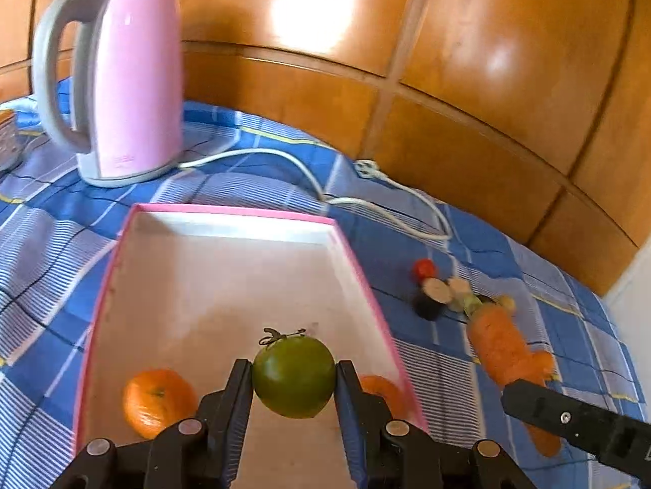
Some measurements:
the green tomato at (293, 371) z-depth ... 11 cm
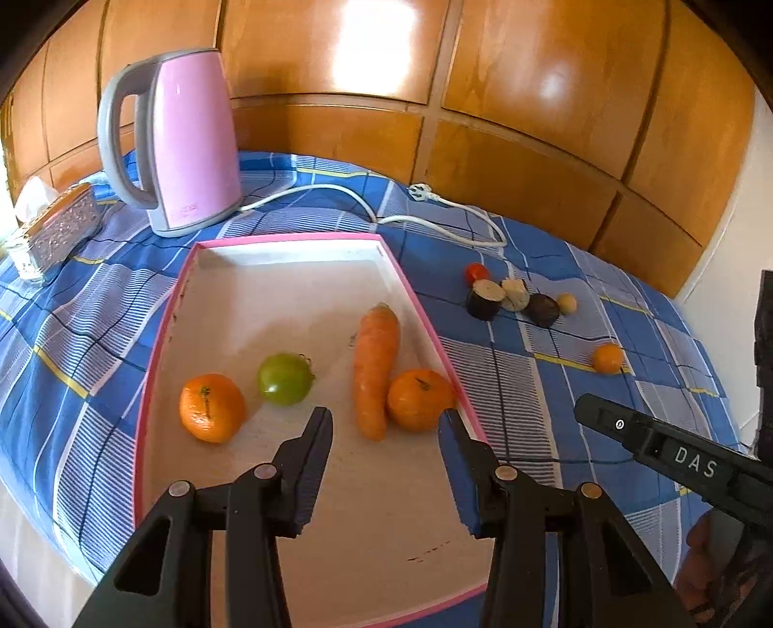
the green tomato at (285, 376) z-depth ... 16 cm
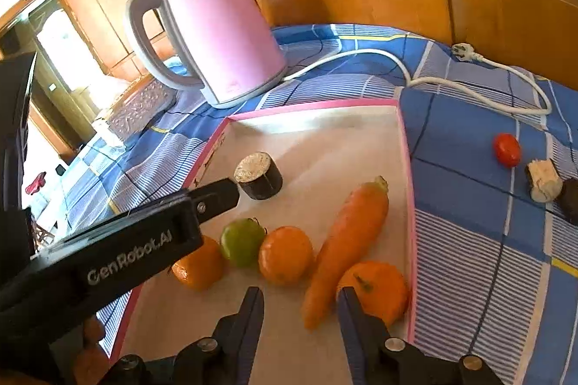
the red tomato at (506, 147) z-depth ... 17 cm
